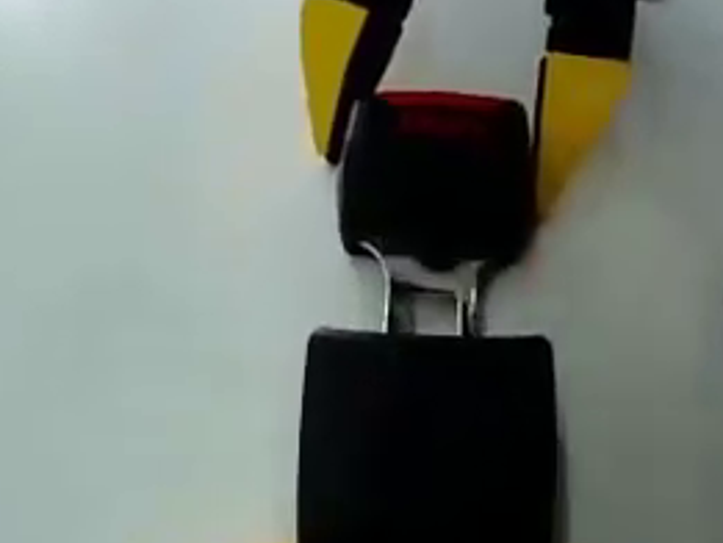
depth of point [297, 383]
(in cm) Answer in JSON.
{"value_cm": 14.3}

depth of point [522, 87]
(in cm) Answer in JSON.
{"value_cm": 18.4}

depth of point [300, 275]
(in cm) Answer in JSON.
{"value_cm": 15.8}

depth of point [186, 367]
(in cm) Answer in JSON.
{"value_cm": 14.8}

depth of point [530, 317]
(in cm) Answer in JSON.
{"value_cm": 14.6}

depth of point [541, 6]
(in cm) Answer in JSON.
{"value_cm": 20.4}

